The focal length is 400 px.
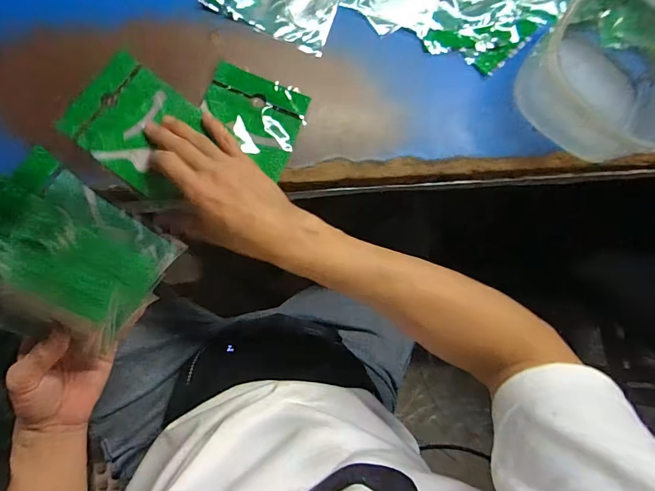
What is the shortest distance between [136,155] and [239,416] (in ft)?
0.92

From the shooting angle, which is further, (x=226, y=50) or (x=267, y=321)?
(x=267, y=321)

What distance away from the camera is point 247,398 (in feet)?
1.40

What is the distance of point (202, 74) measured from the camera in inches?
15.62

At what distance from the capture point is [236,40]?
40.9cm

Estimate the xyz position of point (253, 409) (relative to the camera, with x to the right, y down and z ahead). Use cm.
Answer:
(-8.0, 17.0, 41.7)

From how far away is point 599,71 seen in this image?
20.13 inches

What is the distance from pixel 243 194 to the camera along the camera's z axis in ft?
1.14

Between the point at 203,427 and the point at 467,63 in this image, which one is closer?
the point at 203,427

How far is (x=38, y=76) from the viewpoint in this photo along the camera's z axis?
35.2cm

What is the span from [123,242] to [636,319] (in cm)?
93.7

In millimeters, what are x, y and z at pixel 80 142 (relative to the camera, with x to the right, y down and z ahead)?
(-238, -100, 358)

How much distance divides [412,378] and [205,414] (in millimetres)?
918

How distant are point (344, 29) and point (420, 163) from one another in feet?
0.56

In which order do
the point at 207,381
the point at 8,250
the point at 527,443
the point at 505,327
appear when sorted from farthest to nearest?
the point at 207,381 > the point at 505,327 > the point at 527,443 > the point at 8,250

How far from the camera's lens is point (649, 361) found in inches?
32.92

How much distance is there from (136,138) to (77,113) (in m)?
0.06

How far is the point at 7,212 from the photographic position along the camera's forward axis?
0.27m

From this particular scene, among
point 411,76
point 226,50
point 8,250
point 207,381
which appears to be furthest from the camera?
point 207,381

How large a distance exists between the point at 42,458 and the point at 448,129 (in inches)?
20.26

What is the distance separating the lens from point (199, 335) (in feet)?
1.68

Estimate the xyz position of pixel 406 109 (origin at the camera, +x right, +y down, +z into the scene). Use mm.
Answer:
(84, -151, 450)

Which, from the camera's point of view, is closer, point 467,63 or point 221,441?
point 221,441
